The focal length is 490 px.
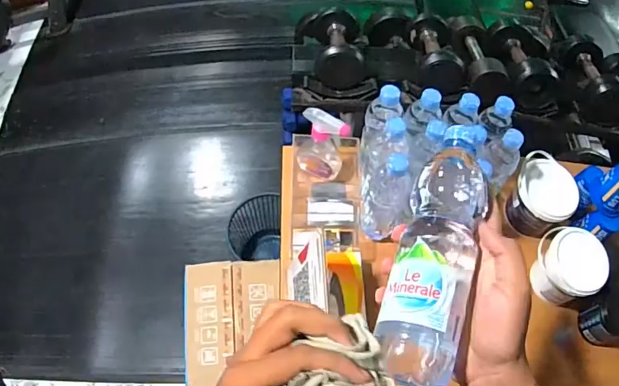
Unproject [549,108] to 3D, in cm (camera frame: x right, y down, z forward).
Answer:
(54.8, -22.1, 103.0)

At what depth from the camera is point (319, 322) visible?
0.319m

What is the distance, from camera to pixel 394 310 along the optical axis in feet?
1.138

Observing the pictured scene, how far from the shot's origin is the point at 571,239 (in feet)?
2.611

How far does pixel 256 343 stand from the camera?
0.319 metres

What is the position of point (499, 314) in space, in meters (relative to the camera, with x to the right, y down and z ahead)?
(0.139, 0.085, 0.330)

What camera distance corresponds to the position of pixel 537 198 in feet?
2.733

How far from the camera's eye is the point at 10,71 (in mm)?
2231

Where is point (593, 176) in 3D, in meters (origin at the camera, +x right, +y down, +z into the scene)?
(0.564, -0.059, 0.861)

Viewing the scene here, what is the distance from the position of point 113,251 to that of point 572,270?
4.924 ft

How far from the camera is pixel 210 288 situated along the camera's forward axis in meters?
1.280

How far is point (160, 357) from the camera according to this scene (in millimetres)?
1498

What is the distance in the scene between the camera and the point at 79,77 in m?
2.195
